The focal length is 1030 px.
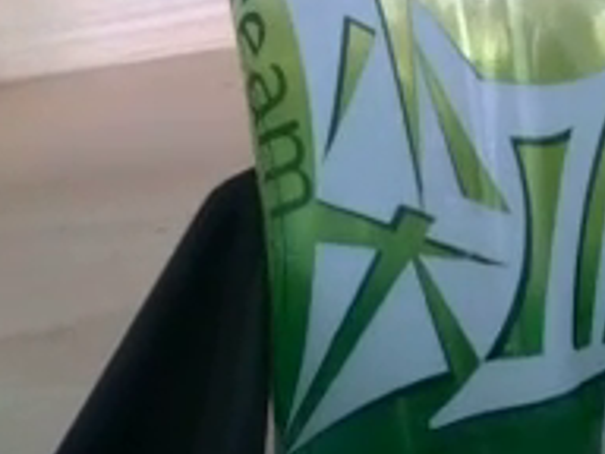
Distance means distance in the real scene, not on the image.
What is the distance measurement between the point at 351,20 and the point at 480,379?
3.5 cm

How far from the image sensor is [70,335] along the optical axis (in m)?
0.318

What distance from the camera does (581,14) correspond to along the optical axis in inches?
3.50

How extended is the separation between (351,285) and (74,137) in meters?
0.365

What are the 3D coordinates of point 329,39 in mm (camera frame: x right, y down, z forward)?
(3, -17, 94)

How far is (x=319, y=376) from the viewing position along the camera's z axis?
100 mm

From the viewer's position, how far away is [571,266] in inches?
3.65

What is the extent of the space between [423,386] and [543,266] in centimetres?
1.6

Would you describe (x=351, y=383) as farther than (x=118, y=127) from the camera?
No

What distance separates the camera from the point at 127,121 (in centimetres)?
44.5

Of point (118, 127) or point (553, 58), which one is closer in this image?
point (553, 58)

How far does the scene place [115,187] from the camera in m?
0.395

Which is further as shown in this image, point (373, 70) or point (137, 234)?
point (137, 234)

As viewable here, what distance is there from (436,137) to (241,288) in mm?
25

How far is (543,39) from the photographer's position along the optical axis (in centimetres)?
8.9

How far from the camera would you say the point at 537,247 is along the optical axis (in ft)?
0.303

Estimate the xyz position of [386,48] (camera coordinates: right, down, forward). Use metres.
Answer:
(0.008, -0.016, 0.092)
